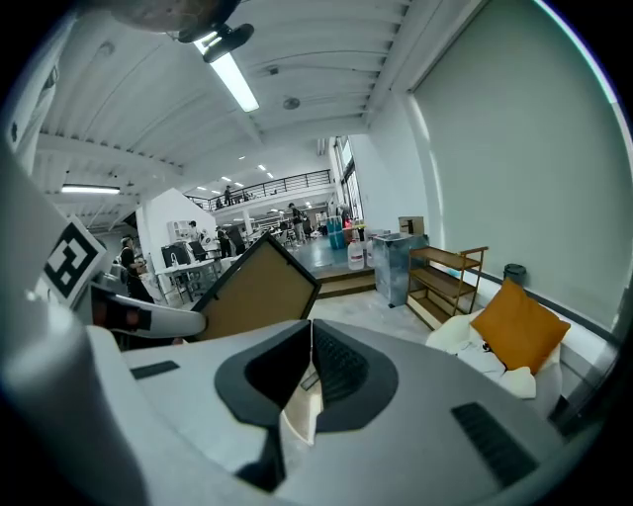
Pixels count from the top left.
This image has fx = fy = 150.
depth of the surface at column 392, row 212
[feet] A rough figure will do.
7 ft.
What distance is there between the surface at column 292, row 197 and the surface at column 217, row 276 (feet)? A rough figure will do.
12 ft.
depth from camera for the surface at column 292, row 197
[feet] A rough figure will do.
17 ft.
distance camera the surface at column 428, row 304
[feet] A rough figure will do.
4 ft.
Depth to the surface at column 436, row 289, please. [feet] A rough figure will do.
3 ft.
